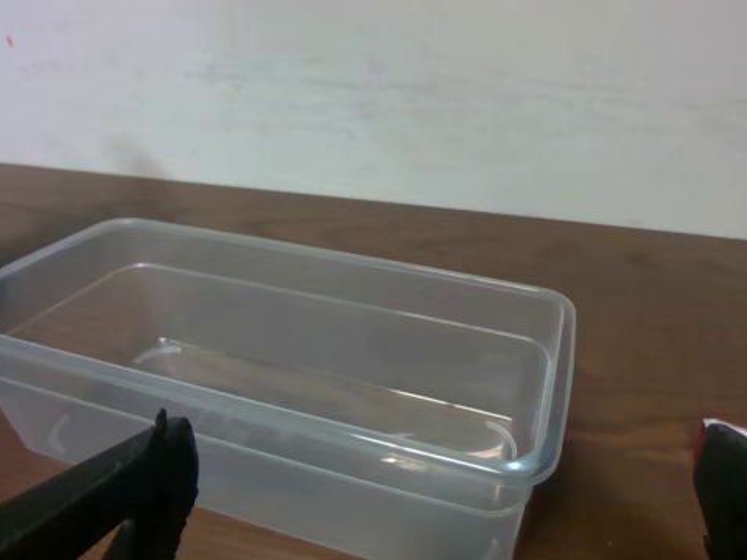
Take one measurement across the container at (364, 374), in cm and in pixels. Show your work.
True size ≈ 15.7 cm
Edge pixels: (231, 515), (278, 243)
Apparent size = √((278 - 231)² + (515 - 243)²) = 276 px
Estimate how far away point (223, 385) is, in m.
0.350
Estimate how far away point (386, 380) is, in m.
0.346
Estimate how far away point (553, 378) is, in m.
0.235
